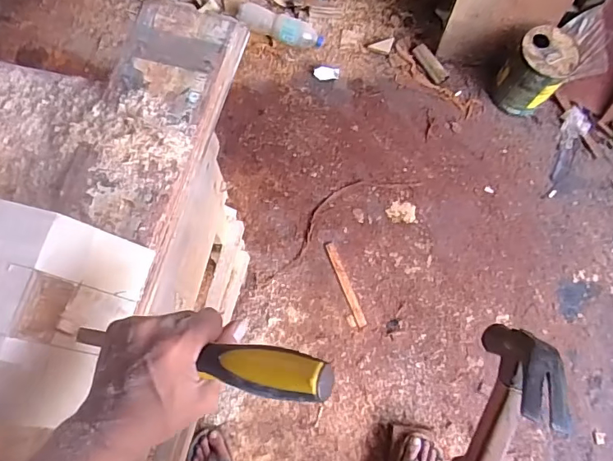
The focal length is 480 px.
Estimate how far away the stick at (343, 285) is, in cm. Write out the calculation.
Endpoints: (328, 242), (362, 328)
True span ≈ 25.3 cm
Apparent span = √((362 − 328)² + (328 − 242)²) = 92 px
Distance from the camera = focal length × true span / apparent span = 480 × 25.3 / 92 = 132.0 cm
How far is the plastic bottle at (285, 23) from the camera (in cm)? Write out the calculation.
Endpoints: (238, 10), (324, 42)
True span ≈ 28.6 cm
Apparent span = √((324 − 238)² + (42 − 10)²) = 92 px
Distance from the camera = focal length × true span / apparent span = 480 × 28.6 / 92 = 149.2 cm
